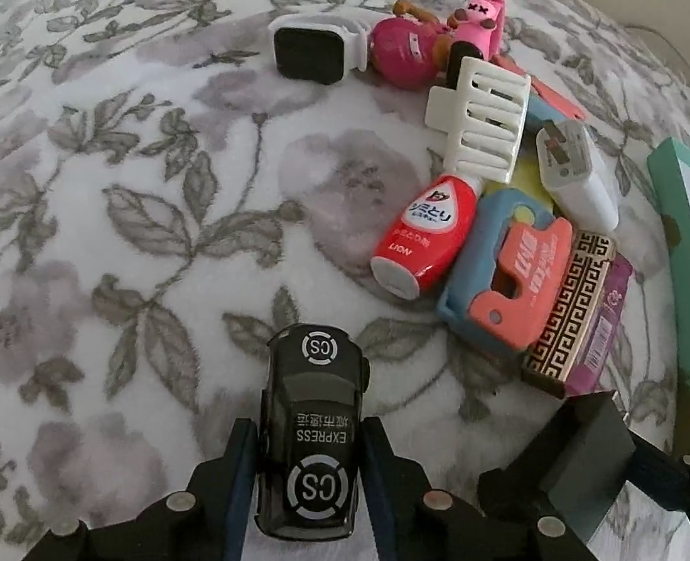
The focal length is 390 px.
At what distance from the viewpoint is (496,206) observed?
5.96 inches

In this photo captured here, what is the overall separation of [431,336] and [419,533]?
0.285 feet

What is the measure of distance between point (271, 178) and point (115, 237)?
0.07m

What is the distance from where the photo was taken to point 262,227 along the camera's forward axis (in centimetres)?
15.5

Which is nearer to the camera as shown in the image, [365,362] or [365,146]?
[365,362]

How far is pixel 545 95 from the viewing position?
0.17m

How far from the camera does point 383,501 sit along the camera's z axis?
79 mm

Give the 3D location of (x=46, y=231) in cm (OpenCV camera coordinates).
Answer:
(-14.1, -2.9, 14.5)

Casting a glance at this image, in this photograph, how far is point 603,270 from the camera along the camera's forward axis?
0.14 m

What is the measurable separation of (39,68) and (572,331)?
0.37 metres

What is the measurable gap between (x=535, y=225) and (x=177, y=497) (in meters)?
0.16

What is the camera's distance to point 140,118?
0.559ft

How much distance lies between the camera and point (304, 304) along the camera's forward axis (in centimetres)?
14.6

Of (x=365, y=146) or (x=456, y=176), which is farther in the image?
(x=365, y=146)

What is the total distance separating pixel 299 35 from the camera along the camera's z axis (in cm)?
16.4

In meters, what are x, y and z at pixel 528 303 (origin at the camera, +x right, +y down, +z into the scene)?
(0.068, 0.007, 0.132)

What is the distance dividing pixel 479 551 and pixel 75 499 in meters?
0.15

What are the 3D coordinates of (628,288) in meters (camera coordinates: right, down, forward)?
(0.154, -0.002, 0.168)

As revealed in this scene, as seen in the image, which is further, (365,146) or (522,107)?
(365,146)

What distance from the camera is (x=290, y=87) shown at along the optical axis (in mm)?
185

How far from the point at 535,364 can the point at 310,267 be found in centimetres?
9.6

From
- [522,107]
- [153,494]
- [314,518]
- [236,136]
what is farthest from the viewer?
[236,136]

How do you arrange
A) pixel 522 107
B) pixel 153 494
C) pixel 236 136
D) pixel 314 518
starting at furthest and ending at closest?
pixel 236 136 → pixel 522 107 → pixel 153 494 → pixel 314 518
